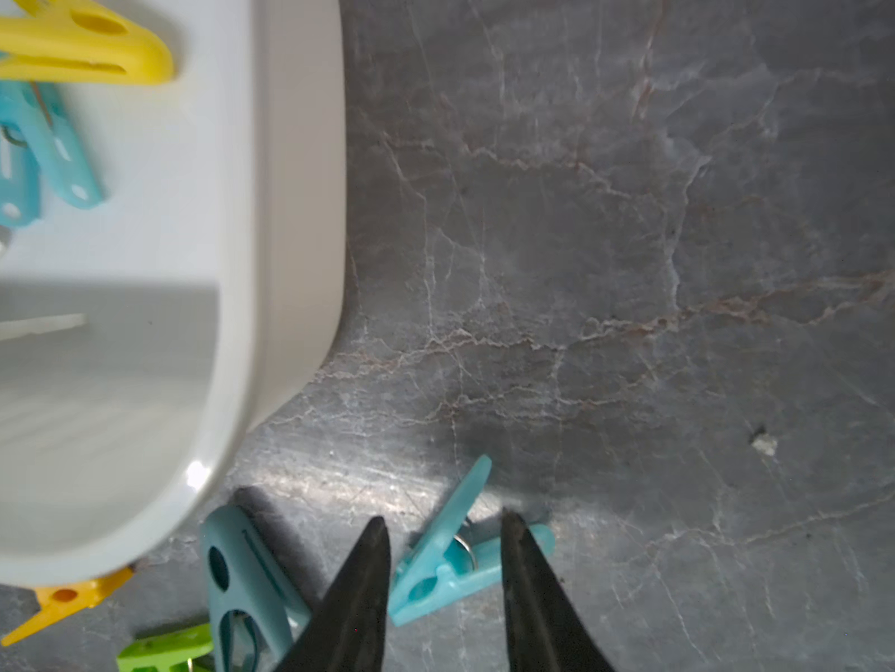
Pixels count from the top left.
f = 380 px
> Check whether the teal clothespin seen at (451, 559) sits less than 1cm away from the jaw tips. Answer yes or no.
no
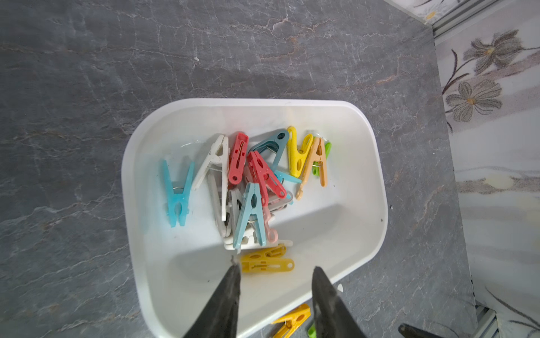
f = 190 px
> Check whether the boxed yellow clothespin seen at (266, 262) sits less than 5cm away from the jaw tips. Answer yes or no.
no
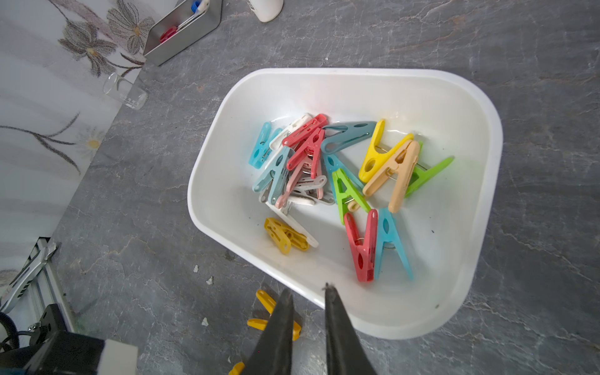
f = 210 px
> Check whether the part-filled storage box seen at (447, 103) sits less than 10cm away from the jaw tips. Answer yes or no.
no
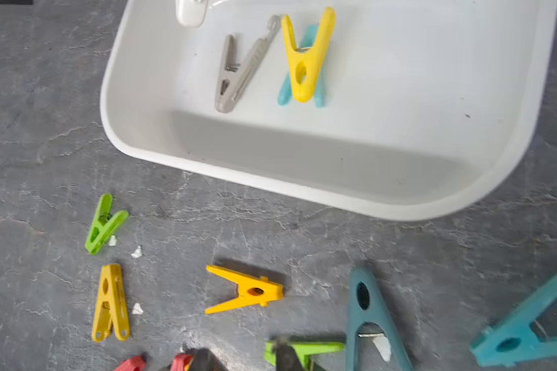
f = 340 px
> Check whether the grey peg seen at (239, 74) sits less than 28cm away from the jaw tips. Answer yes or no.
yes
